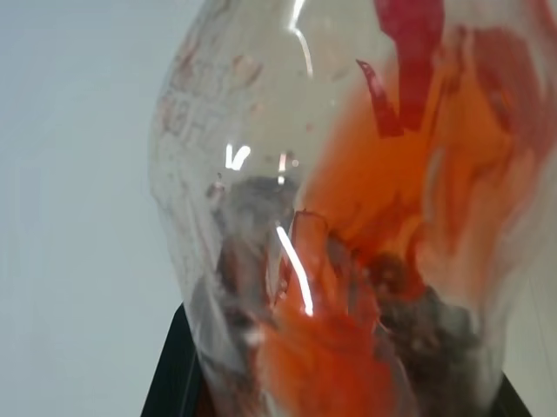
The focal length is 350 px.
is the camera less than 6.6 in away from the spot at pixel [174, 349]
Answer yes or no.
Yes.
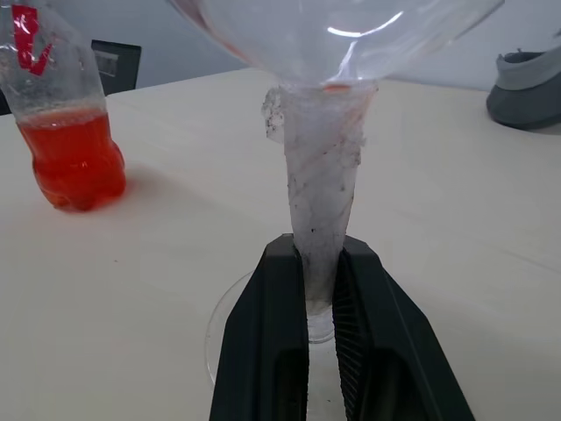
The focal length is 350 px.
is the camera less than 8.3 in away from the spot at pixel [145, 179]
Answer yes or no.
No.
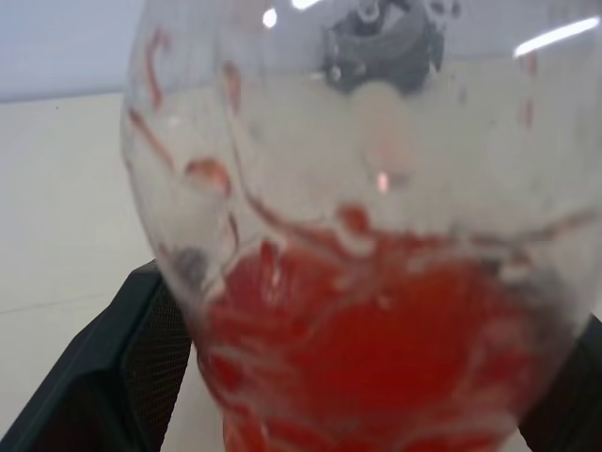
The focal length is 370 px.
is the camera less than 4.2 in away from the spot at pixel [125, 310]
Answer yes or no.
Yes.
